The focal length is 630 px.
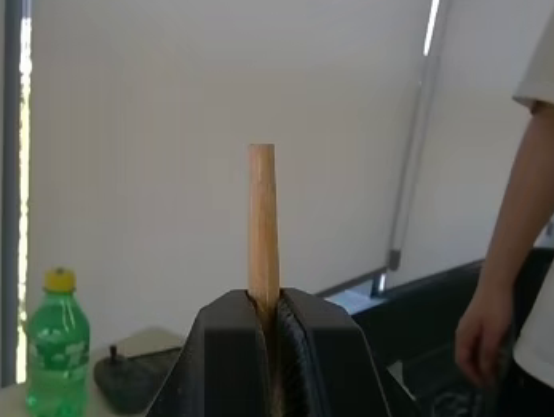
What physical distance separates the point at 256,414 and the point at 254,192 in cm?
4.9

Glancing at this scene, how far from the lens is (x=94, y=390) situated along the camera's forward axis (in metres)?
0.741

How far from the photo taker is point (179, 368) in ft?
0.238

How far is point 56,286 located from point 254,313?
594 millimetres

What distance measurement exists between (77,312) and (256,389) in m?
0.625

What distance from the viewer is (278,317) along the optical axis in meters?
0.093

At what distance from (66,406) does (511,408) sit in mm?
642

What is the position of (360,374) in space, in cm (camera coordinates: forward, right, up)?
(7.1, 0.9, -1.9)

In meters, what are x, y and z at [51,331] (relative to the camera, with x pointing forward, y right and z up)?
(0.620, -0.232, -0.126)

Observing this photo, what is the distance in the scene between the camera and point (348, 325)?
81 millimetres

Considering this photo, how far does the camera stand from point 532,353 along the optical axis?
88.9cm

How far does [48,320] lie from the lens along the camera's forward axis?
2.049 ft

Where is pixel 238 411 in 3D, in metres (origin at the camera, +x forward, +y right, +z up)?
(0.064, -0.004, -0.021)

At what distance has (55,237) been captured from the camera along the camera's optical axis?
836mm

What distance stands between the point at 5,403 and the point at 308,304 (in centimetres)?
69.4

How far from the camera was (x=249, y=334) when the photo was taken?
0.251 feet

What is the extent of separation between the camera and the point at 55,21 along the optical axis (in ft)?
2.545
